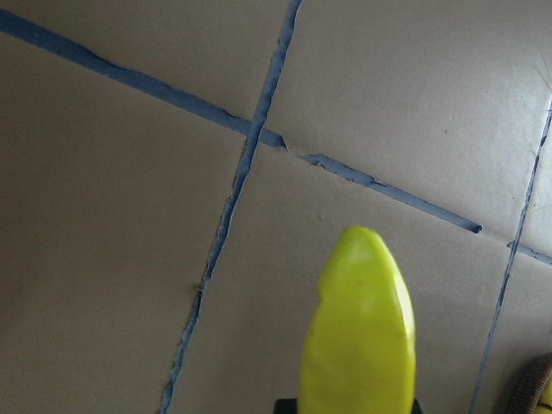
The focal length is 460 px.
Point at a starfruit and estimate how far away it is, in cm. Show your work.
Position in the image: (358, 364)
Opposite edges: (312, 320), (413, 320)
Span in the image = 413 − 312 = 101 px
Actual span ≈ 2.9 cm
Distance = focal length × actual span / span in the image = 460 × 2.9 / 101 = 13.2 cm
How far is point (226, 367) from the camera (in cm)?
32.1
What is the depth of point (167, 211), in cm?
28.1
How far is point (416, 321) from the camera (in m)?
0.453
